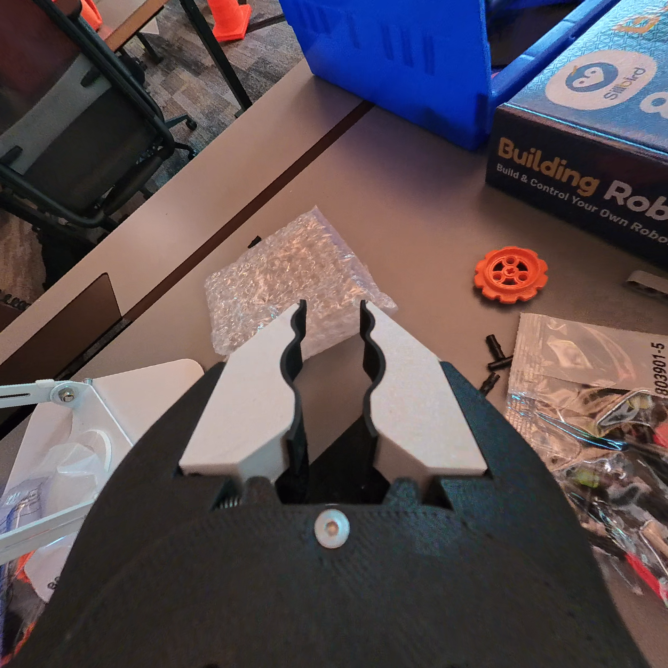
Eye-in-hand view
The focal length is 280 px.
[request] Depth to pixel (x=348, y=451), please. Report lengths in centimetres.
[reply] Maybe 17.5 centimetres.
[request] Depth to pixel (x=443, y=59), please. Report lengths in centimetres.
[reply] Maybe 18.9 centimetres.
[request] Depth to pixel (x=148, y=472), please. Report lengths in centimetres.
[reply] Maybe 6.2 centimetres.
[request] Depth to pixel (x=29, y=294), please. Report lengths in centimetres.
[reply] Maybe 196.4 centimetres.
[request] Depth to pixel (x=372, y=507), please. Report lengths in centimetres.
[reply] Maybe 5.2 centimetres.
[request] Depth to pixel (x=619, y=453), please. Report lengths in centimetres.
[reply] Maybe 13.3 centimetres.
